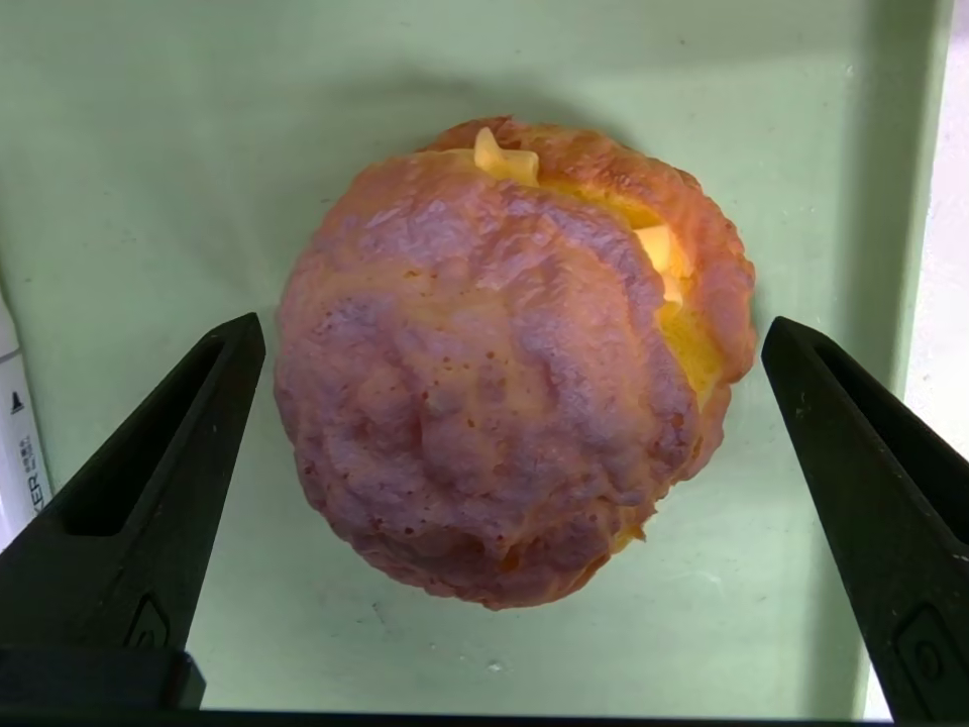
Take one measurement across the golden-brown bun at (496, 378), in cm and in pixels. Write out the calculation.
True size ≈ 6.8 cm
Endpoints: (405, 582), (605, 137)
Size in pixels = √((605 - 405)² + (582 - 137)²) = 488 px
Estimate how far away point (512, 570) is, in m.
0.086
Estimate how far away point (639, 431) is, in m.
0.078
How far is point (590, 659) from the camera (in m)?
0.156
